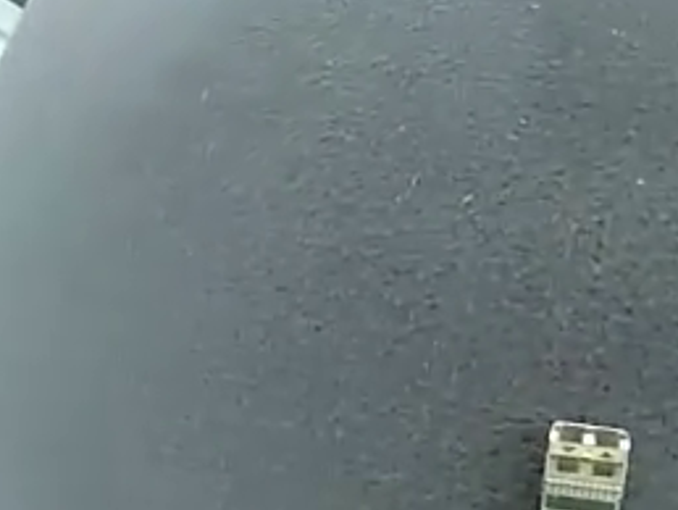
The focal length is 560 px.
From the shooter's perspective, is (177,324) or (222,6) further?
(222,6)

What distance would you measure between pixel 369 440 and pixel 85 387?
9.1 centimetres

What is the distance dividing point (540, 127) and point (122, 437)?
4.94 inches

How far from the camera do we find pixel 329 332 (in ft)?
0.38

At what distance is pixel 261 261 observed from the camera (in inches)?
5.05

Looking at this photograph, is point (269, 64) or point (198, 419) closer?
point (198, 419)

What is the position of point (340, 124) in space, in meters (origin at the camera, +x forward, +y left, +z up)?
(0.130, 0.001, 0.031)

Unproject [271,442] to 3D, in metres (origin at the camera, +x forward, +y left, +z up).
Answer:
(0.115, 0.016, -0.039)

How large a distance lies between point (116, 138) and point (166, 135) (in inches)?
0.98

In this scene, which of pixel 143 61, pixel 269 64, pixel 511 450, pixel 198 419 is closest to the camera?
pixel 511 450

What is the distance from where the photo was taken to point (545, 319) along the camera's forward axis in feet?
0.32

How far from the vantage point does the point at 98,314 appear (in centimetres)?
15.0

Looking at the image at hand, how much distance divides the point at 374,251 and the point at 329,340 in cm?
2.0

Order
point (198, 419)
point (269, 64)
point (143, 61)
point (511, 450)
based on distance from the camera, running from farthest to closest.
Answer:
point (143, 61)
point (269, 64)
point (198, 419)
point (511, 450)

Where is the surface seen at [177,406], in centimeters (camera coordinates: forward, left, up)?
(13.0, 4.1, -3.3)

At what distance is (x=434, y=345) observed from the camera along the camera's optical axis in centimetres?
10.5

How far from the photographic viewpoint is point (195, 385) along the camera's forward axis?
0.13 m

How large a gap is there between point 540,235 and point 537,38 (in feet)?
0.16

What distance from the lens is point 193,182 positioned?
5.72 inches

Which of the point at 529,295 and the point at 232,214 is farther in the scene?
the point at 232,214

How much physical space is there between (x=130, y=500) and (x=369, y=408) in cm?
7.5

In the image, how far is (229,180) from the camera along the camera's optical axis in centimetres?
14.0

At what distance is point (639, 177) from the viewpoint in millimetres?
98
